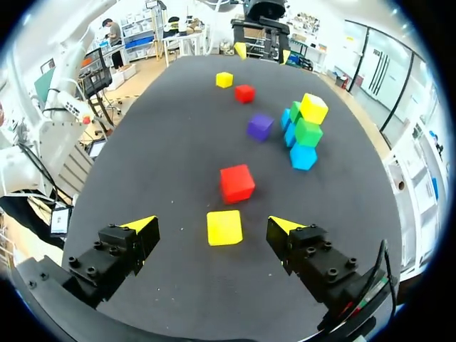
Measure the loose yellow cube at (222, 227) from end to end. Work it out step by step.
Actual span: about 3.0 cm
Endpoints: (207, 229), (241, 226)
Span in the image = sqrt((241 - 207)^2 + (229 - 226)^2) = 34 px
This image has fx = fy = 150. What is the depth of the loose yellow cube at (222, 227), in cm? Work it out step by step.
Distance = focal length * actual span / span in the image = 150 * 3.0 / 34 = 13.2 cm
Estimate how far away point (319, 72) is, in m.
3.16
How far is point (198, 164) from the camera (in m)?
0.21
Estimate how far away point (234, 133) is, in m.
0.24
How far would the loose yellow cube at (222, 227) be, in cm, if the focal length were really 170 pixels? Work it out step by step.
Distance = focal length * actual span / span in the image = 170 * 3.0 / 34 = 15.0 cm
